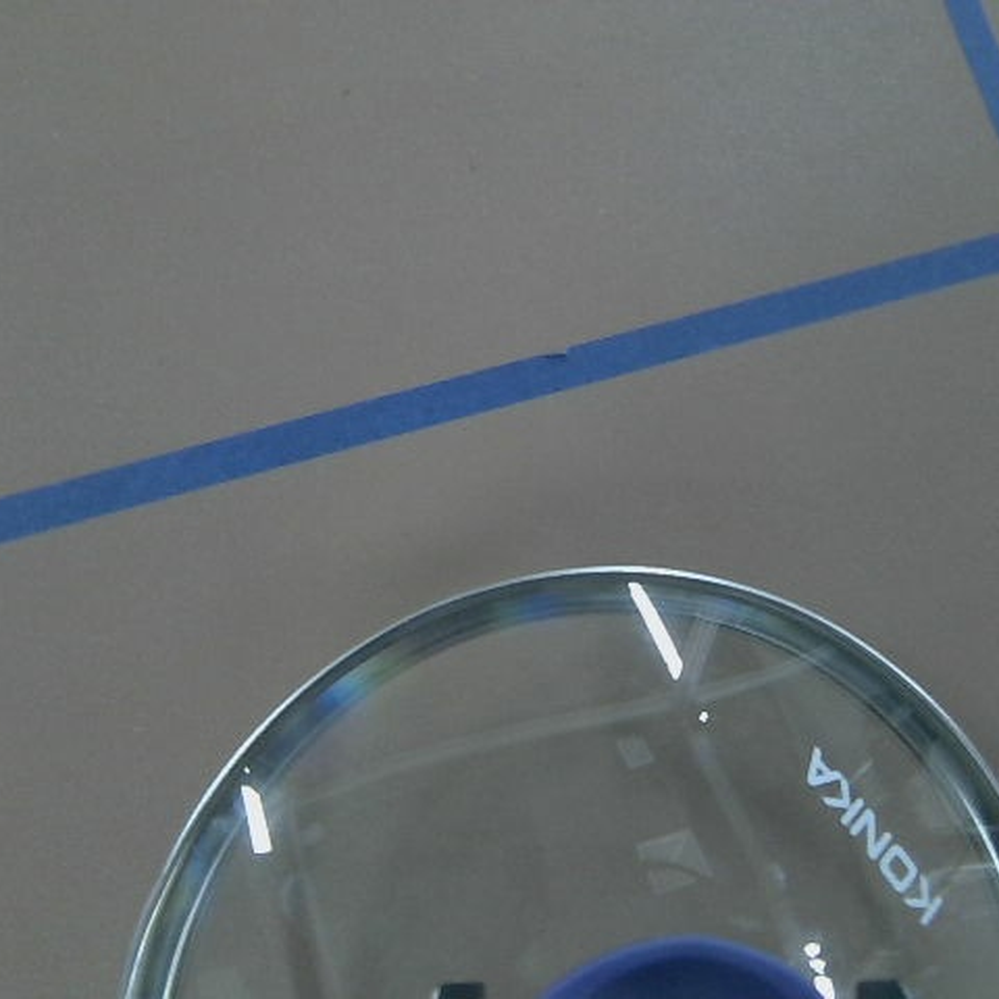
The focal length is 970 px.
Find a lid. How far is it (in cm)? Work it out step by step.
Pixel: (610, 775)
Opposite edges: (215, 783), (993, 783)
Size in the image = 993 - 215 = 778 px
Real size: about 16.2 cm
Distance = focal length * real size / size in the image = 970 * 16.2 / 778 = 20.2 cm
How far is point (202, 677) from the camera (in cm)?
21.3
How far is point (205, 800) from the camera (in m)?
0.195
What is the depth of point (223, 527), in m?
0.219
